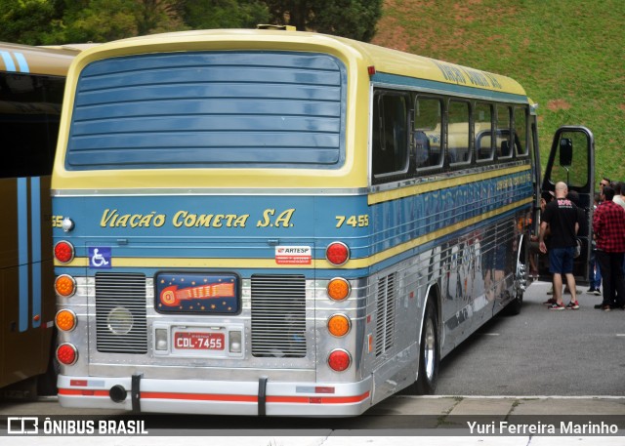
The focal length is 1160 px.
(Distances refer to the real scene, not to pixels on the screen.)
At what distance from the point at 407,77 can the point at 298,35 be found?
154 cm

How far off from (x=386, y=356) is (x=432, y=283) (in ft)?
5.83

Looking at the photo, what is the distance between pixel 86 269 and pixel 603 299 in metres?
11.2

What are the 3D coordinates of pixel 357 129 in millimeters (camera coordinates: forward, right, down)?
(7914, 310, -640)

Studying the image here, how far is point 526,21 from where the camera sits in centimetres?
6228

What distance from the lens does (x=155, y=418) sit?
898cm

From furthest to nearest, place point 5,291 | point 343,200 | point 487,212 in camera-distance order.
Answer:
point 487,212 → point 5,291 → point 343,200

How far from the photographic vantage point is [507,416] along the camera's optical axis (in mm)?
8727

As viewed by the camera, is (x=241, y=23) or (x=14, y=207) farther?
(x=241, y=23)

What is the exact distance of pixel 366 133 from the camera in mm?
7988

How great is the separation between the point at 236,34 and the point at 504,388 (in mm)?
4505

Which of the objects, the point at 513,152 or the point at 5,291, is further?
the point at 513,152

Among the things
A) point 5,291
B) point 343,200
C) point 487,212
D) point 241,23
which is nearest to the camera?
point 343,200

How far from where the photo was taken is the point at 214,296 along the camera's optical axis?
26.2ft

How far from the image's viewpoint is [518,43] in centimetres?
5984

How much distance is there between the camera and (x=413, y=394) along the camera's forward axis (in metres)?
10.0

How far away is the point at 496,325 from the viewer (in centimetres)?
1528

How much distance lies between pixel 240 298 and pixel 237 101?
1.37m

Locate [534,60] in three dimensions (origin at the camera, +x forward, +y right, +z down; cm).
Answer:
(5784, 1108, -809)

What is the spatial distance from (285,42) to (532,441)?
3.20 meters

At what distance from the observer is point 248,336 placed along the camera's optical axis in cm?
793

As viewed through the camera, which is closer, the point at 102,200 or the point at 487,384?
the point at 102,200

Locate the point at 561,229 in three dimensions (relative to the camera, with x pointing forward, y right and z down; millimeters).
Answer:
(16359, 3507, 96)
